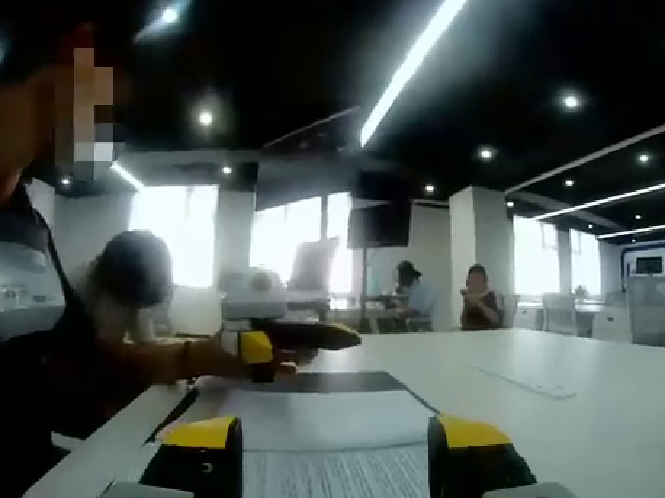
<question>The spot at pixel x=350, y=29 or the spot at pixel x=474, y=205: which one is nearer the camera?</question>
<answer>That would be the spot at pixel x=350, y=29.</answer>
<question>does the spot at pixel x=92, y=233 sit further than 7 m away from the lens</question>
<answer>No.</answer>
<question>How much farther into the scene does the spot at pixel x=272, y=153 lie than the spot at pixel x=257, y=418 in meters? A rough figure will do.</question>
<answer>Around 1.1 m, I think.</answer>
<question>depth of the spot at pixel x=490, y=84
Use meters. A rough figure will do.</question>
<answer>Somewhere near 2.4 m.</answer>
